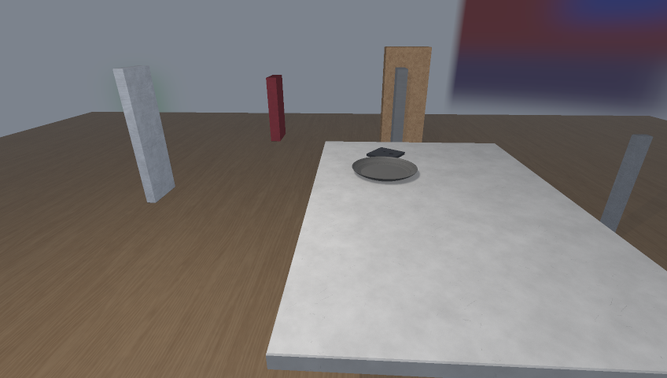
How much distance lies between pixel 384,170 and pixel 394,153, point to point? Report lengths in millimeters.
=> 158
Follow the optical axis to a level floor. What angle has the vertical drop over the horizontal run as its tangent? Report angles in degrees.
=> 24
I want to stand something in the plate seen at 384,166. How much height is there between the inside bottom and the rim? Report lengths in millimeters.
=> 18
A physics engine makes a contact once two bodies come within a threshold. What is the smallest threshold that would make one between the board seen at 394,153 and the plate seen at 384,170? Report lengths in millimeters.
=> 14
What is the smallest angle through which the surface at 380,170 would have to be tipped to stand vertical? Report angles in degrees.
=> 90
